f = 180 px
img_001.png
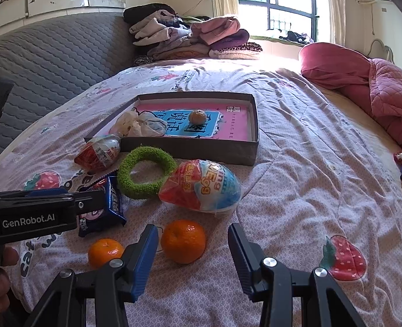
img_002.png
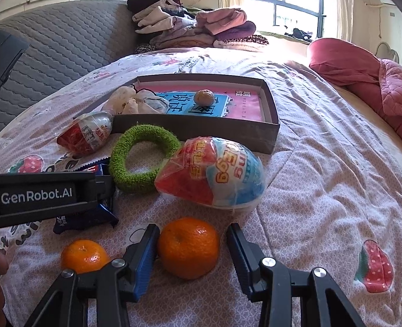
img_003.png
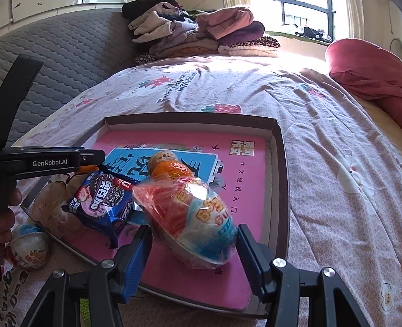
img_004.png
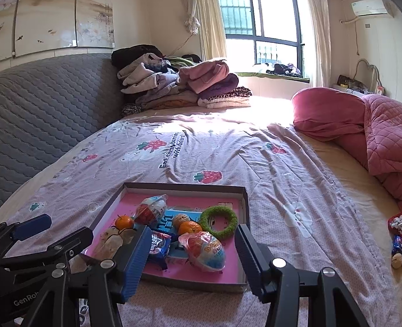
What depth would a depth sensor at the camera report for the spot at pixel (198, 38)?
2216mm
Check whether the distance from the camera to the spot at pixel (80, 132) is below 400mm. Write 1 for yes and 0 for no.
0
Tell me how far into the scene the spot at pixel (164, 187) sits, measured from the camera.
418mm
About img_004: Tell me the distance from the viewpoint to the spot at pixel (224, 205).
375mm
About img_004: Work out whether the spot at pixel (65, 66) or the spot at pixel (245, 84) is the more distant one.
The spot at pixel (245, 84)
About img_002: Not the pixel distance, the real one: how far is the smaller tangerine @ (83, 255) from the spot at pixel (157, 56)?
841mm
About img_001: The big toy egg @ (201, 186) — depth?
153mm
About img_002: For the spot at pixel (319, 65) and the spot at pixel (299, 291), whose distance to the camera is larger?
The spot at pixel (319, 65)
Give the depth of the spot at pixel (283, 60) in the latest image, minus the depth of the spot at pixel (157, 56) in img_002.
2055mm
